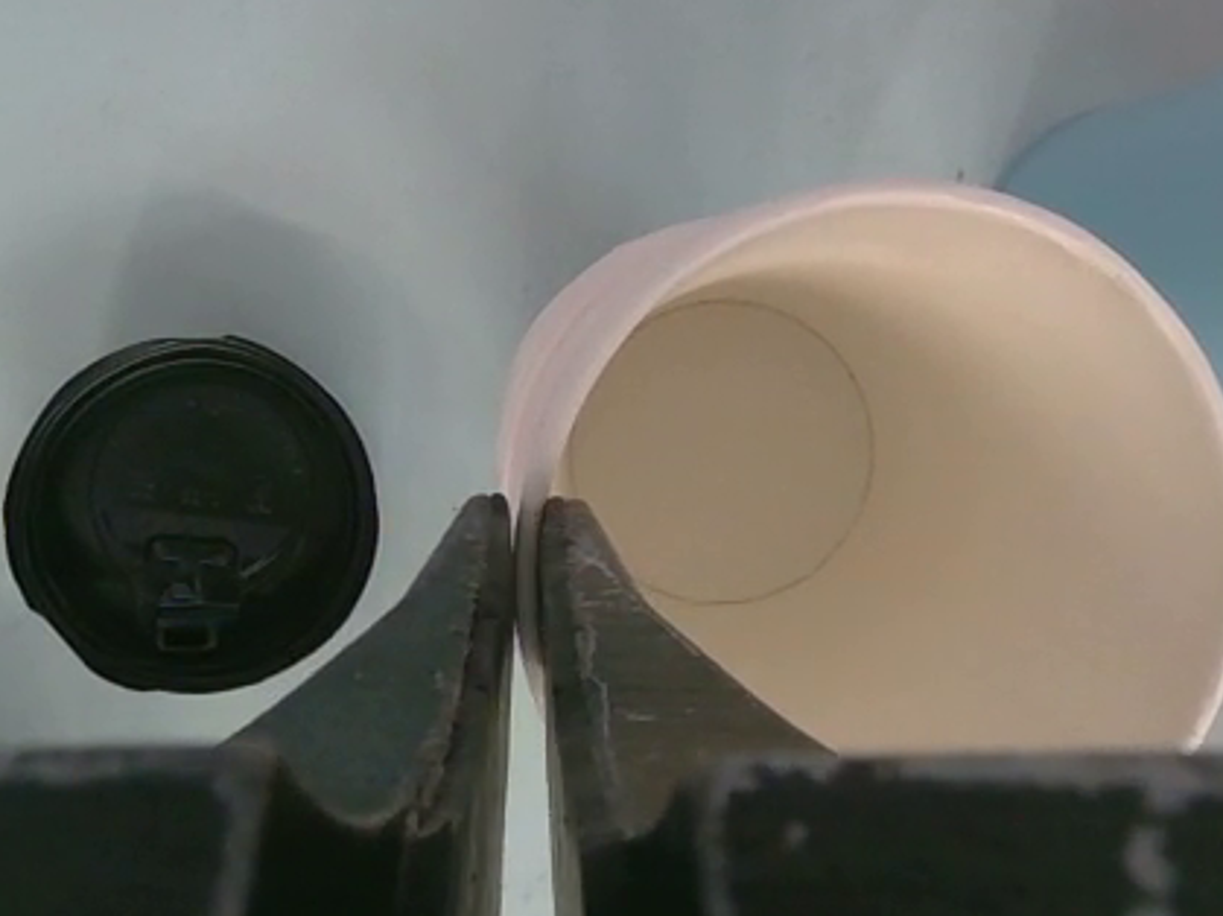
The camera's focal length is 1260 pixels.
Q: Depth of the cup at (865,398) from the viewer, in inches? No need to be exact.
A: approx. 9 inches
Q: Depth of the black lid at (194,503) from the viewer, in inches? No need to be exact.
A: approx. 13 inches
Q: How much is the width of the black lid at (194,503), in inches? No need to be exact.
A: approx. 4 inches
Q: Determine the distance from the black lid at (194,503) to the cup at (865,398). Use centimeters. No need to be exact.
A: approx. 19 centimeters
